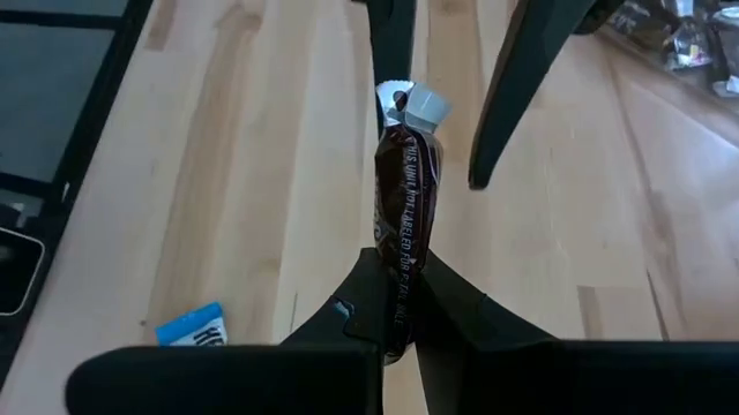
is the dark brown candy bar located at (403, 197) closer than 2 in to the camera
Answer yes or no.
no
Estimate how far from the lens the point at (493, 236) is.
234 mm
